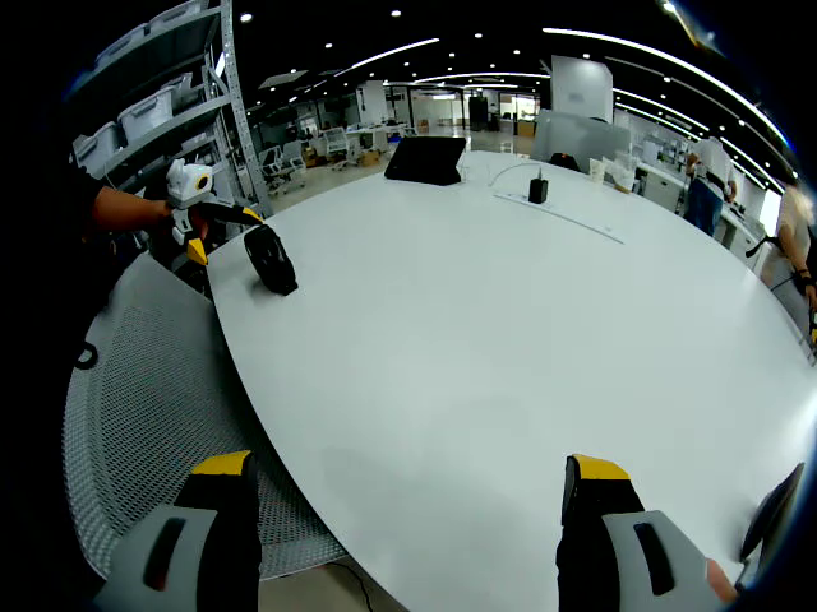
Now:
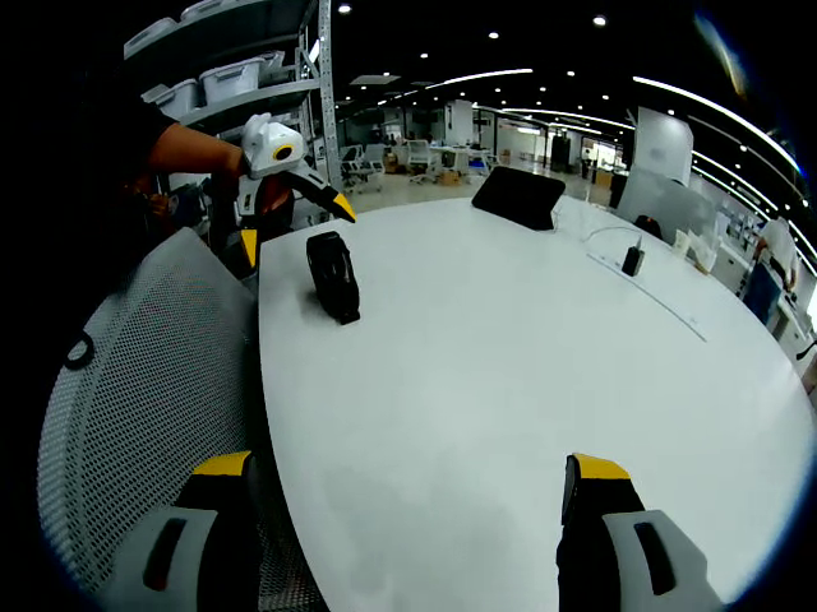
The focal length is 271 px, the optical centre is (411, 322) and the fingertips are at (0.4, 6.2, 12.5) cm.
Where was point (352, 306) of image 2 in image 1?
[290, 280]
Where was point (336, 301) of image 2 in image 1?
[276, 278]
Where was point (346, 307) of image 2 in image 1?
[285, 282]
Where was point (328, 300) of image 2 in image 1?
[269, 279]
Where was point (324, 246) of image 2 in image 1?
[259, 237]
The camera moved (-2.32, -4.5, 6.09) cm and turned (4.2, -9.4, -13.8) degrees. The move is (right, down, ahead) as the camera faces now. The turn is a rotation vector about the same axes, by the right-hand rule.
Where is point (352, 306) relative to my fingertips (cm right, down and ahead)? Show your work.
Match in image 1: (290, 280)
Lens distortion: too large to triangulate
Depth ≈ 30.0 cm
Right of the camera = (x - centre x) × depth / focal length = (352 - 411) × 30.0 / 271 = -6.5 cm
Down from the camera = (y - centre y) × depth / focal length = (306 - 322) × 30.0 / 271 = -1.8 cm
Offset = (right, down, depth) - fingertips = (-6.5, -1.8, 30.0) - (0.4, 6.2, 12.5) = (-6.9, -8.0, 17.5) cm
Would closing now pinch that exact spot? no
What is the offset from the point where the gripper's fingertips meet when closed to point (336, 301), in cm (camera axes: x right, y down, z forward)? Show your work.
Match in image 1: (276, 278)
Lens distortion: too large to triangulate
Depth ≈ 29.6 cm
Right of the camera ≈ -8.4 cm
Down from the camera ≈ -2.4 cm
Offset = (right, down, depth) - fingertips = (-8.4, -2.4, 29.6) - (0.4, 6.2, 12.5) = (-8.8, -8.6, 17.1) cm
Would closing now pinch that exact spot? no
